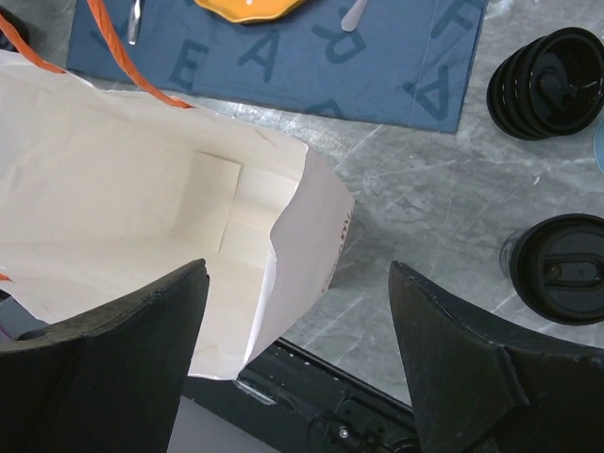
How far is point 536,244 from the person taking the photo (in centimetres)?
28.8

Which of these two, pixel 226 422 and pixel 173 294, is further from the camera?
pixel 226 422

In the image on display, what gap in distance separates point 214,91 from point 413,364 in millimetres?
420

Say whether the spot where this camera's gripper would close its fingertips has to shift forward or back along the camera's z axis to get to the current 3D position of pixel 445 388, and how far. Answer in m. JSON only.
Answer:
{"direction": "back", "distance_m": 0.063}

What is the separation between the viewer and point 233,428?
450 millimetres

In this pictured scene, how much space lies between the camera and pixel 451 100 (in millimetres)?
393

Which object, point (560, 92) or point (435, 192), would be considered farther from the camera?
point (435, 192)

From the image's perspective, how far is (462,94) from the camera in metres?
0.391

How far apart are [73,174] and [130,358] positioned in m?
0.252

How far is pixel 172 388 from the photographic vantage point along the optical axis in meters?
0.114

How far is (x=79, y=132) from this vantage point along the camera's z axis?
0.903 feet

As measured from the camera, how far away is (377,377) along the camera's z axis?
417 millimetres

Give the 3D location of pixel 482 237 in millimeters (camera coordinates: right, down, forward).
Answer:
(184, 14, 392)

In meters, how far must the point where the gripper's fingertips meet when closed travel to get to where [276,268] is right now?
0.025

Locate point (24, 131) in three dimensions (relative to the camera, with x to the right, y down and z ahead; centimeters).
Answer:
(-18.5, -6.0, 23.8)

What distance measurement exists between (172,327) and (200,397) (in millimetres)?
401

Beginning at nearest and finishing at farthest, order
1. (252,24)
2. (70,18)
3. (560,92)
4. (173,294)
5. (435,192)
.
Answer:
(173,294) < (560,92) < (435,192) < (252,24) < (70,18)

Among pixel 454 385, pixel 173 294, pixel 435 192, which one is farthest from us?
pixel 435 192

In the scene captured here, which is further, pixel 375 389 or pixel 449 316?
pixel 375 389

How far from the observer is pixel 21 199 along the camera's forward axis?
0.255 metres

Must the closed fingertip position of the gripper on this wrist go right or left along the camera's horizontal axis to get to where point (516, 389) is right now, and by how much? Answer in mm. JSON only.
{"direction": "right", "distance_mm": 38}

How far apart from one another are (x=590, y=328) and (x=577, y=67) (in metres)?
0.256

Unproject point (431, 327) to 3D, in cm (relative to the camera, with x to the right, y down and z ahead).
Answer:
(3.2, 2.7, 9.6)

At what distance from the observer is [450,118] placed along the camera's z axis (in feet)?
1.289

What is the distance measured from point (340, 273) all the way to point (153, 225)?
0.216m

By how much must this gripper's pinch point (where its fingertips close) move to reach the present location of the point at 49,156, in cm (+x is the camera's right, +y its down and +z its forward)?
(-17.9, -6.7, 11.2)

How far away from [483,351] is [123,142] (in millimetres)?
334
